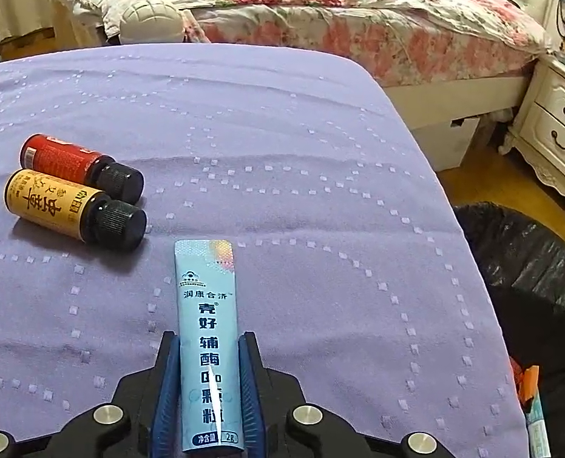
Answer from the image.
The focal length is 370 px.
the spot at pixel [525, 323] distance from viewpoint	31.9 centimeters
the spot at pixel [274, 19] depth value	56.5 centimeters
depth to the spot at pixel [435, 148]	122.7 centimeters
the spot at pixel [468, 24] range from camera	87.8 centimeters
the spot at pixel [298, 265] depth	15.3 centimeters
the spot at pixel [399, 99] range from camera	91.5 centimeters
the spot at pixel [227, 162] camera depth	19.4 centimeters
